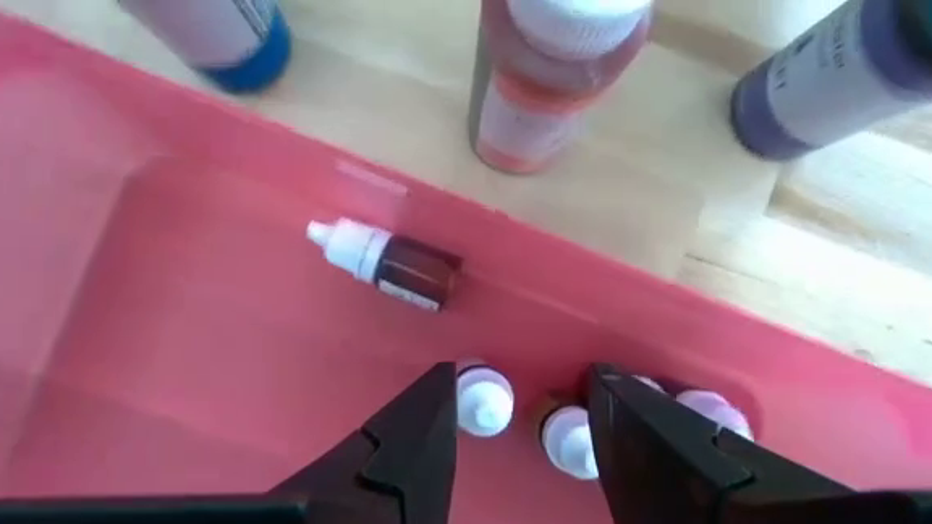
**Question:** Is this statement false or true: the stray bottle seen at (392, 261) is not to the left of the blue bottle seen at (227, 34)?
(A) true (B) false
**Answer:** A

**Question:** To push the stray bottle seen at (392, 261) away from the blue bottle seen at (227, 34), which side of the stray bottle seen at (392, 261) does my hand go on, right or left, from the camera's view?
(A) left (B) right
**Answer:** A

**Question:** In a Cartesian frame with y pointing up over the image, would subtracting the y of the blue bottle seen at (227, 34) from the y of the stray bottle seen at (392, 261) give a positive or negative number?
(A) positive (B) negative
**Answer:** B

